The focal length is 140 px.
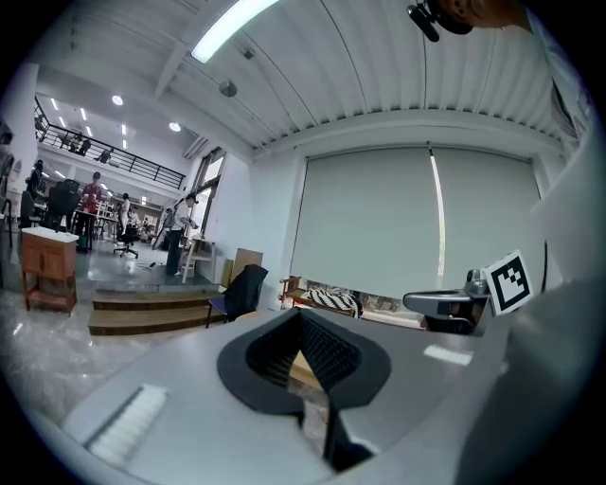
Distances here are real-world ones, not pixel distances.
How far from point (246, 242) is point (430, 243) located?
2.422 m

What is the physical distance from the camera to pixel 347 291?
1567mm

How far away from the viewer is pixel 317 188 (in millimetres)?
1955

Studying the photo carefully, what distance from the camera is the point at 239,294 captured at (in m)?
1.402

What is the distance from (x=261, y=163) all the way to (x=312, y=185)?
45.65 inches

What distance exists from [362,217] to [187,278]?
294.9cm

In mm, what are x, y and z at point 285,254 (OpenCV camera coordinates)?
(-169, 207, 1863)

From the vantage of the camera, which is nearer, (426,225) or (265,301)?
(426,225)

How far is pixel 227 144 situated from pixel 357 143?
2043mm

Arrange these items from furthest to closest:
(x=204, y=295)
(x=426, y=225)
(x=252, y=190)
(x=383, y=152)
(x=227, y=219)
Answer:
1. (x=227, y=219)
2. (x=252, y=190)
3. (x=204, y=295)
4. (x=383, y=152)
5. (x=426, y=225)

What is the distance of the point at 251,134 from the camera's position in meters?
2.064

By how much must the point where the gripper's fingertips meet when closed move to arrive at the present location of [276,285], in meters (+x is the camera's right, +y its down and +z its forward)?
(-0.283, 0.552, 1.664)

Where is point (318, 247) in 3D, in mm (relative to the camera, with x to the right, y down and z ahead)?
(259, 116, 1802)

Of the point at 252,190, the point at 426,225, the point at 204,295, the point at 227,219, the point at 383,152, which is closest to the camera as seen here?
the point at 426,225

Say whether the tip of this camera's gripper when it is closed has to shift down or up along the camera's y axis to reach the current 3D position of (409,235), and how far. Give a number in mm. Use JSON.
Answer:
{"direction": "up", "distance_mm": 87}

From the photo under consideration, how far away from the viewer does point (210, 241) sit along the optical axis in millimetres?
2249

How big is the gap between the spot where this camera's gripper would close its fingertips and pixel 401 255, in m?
1.580

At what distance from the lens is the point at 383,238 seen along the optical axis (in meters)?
1.409

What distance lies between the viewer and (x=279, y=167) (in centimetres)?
214.7

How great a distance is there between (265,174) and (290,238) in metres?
1.238

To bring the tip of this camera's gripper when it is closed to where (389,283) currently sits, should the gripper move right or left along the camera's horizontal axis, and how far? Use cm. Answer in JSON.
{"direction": "right", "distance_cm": 93.7}

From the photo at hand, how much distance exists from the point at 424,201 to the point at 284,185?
70.42 inches

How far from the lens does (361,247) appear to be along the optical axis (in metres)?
1.523

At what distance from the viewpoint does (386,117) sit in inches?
49.02

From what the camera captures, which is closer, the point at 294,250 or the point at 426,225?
the point at 426,225

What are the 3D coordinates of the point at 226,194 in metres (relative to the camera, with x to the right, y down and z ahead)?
(-1.575, -0.971, 2.886)
